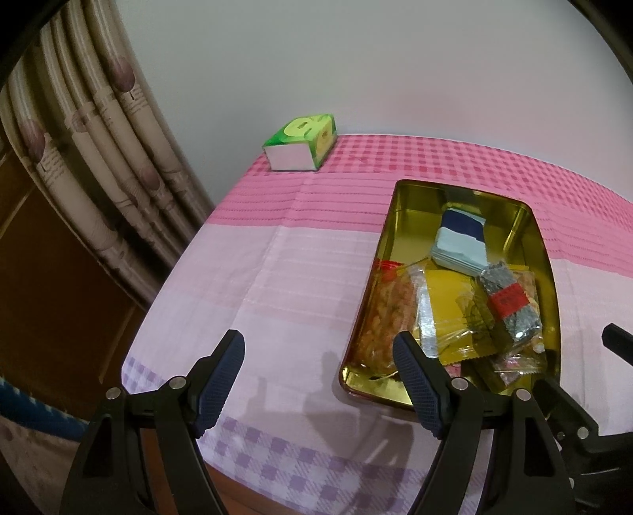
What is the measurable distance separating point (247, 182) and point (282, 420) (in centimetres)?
39.4

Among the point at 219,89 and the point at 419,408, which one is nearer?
the point at 419,408

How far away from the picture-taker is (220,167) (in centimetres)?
66.3

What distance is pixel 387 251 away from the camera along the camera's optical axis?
24.0cm

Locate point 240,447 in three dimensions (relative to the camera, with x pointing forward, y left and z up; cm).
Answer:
(16.4, 6.8, -15.7)

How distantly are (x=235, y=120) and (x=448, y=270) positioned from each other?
0.597 meters

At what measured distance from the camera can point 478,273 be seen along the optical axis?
175 mm

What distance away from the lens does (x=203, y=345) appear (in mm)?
236

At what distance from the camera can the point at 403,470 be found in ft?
0.429

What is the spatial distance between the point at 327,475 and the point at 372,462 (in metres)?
0.037

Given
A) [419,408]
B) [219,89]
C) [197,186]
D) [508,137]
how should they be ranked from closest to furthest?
1. [419,408]
2. [508,137]
3. [219,89]
4. [197,186]

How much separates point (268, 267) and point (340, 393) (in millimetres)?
164

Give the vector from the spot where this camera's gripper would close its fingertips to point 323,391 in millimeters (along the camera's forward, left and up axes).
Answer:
(57, -6, -69)

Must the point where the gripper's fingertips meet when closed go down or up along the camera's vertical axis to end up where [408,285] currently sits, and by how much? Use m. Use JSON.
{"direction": "up", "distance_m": 0.021}

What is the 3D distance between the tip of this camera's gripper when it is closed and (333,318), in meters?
0.100

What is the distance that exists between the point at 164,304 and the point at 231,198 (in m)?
0.217

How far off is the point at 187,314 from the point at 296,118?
419mm

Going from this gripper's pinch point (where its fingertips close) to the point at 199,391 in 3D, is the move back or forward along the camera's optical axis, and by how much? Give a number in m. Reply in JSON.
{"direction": "back", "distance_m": 0.065}

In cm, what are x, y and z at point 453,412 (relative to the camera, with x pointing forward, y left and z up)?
(5.9, -4.3, -4.6)

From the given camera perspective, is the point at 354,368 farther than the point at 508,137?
No

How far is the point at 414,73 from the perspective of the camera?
31.9cm

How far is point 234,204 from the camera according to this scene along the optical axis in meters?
0.386

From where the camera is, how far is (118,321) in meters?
0.728

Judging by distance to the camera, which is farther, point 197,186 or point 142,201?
point 197,186

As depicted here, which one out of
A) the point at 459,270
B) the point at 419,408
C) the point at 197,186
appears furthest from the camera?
the point at 197,186

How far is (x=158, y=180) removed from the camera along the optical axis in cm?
60.4

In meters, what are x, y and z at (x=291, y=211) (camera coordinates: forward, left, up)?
(0.340, 0.037, 0.081)
